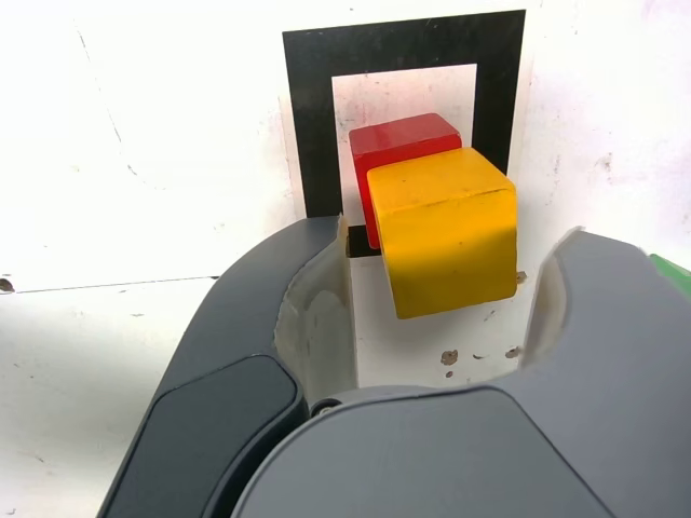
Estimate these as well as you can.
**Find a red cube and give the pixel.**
column 397, row 135

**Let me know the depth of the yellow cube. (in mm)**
128 mm.

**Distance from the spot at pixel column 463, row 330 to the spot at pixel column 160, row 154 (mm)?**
188 mm.

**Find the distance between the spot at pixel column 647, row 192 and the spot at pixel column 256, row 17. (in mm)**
201 mm.

